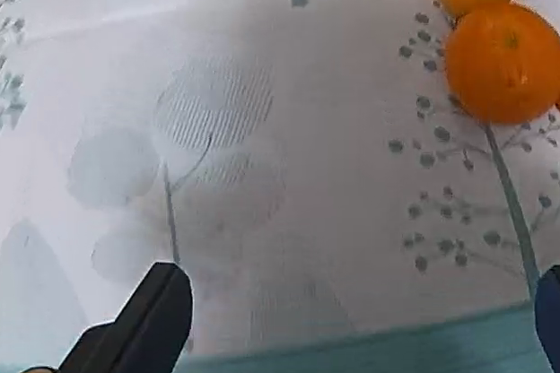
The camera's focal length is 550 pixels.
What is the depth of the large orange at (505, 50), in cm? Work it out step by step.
Physical size: about 4.4 cm
Endpoints: (505, 4), (505, 124)
Size in pixels = 124 - 4 = 120 px
Distance from the camera = focal length * physical size / size in pixels = 550 * 4.4 / 120 = 20.2 cm
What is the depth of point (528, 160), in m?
0.211
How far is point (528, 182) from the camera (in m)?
0.208
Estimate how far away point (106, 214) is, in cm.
18.7
